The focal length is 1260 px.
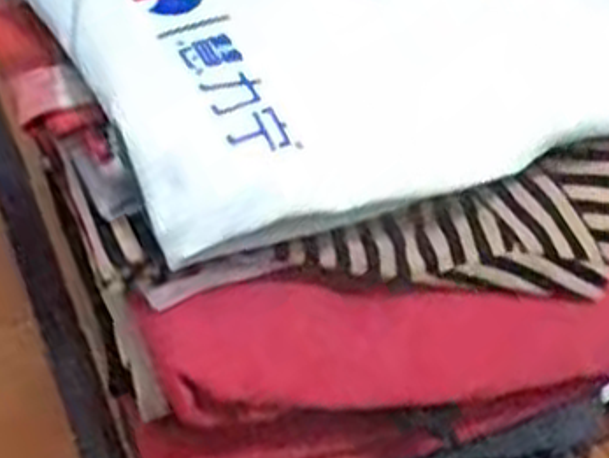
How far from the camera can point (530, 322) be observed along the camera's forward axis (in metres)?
0.445

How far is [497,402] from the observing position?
0.468m

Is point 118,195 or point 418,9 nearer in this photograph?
point 118,195

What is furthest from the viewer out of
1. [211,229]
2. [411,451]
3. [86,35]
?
[411,451]

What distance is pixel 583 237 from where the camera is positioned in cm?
44.6

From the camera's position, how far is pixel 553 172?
0.447 metres

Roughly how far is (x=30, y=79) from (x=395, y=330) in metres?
0.155

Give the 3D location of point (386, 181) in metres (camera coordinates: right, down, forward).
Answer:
(0.026, -0.015, 0.396)

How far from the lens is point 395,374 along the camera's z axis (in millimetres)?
435

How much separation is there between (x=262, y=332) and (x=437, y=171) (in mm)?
80

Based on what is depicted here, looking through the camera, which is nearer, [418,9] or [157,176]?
[157,176]

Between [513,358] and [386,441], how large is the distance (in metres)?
0.059

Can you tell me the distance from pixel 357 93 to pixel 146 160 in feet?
0.232

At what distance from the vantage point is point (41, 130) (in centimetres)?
44.5

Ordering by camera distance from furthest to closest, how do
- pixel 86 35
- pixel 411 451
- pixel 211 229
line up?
pixel 411 451 > pixel 86 35 > pixel 211 229

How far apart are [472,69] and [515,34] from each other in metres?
0.024

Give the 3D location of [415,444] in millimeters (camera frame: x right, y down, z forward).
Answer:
(42, 81, 480)

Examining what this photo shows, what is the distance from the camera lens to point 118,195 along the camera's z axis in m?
0.410

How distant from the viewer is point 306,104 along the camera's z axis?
0.402m

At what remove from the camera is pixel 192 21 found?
41.5cm

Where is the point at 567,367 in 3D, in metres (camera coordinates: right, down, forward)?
(0.097, 0.051, 0.464)

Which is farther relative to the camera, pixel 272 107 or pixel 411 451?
pixel 411 451

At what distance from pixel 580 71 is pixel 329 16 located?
8.9 cm
